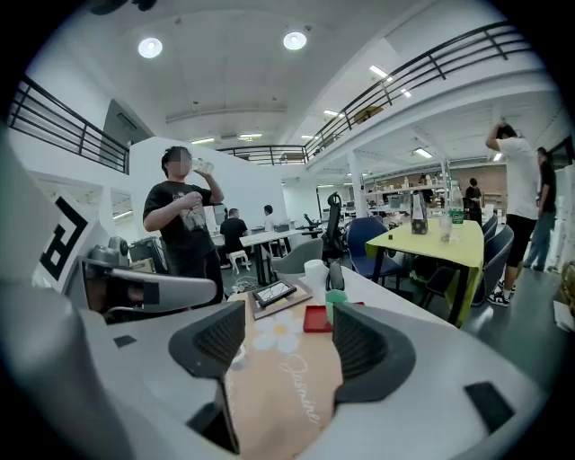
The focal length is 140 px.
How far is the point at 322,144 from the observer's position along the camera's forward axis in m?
4.127

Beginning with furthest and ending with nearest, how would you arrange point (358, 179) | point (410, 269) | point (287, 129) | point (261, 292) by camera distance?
point (287, 129) → point (358, 179) → point (410, 269) → point (261, 292)

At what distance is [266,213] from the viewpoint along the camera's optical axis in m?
2.606

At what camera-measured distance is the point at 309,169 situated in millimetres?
4962

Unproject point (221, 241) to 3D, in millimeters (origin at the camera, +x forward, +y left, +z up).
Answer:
(2599, 1339, -121)

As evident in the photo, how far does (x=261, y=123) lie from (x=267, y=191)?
3849 mm

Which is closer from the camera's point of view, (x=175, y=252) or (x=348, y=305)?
(x=348, y=305)

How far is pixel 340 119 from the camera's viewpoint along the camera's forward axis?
9.914 feet

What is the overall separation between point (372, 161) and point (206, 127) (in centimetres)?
651.3

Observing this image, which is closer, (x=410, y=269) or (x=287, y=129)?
(x=410, y=269)

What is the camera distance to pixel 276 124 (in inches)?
183.44

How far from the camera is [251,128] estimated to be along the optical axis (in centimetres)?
469.1

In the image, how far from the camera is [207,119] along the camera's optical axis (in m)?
3.931

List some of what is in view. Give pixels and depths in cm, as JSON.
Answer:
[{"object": "cup", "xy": [337, 298], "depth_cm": 35.0}, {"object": "tray", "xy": [315, 319], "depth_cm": 38.4}]

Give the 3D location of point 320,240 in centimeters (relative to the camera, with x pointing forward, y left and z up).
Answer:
(97.4, -23.9, -3.7)

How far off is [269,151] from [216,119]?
2.665 metres

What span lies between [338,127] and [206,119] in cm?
490.6

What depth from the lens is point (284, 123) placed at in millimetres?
4638
